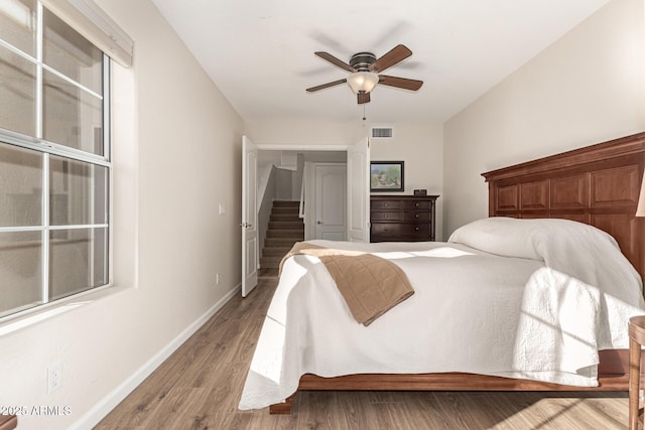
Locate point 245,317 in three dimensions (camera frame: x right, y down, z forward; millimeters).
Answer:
(-785, 1047, 3461)

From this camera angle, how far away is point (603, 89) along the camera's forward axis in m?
2.35

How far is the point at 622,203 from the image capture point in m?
2.02

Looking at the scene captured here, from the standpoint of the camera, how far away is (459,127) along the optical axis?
470cm

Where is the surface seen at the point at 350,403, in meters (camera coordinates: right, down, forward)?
(0.16, 1.06, 1.91)

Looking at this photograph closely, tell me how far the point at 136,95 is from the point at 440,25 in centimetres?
220

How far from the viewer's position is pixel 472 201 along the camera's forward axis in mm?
4320

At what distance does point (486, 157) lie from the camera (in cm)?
396

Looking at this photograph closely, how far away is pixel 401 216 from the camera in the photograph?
4.65 m

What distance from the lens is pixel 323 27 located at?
258 centimetres

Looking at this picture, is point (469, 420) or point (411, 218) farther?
point (411, 218)

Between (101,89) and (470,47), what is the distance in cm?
282

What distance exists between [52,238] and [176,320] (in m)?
1.26

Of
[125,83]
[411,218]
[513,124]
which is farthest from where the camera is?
[411,218]

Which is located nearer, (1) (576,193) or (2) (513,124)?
(1) (576,193)

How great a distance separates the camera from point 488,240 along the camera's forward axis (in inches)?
95.1

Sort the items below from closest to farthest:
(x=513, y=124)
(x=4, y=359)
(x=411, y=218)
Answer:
(x=4, y=359) → (x=513, y=124) → (x=411, y=218)

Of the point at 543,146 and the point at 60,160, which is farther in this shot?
the point at 543,146

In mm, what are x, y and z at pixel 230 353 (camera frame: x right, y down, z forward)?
(-694, 1047, 2559)

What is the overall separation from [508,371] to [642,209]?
100 centimetres

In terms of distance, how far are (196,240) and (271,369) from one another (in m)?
1.79

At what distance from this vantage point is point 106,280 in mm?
2043

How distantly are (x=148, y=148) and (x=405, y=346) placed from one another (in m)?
2.00
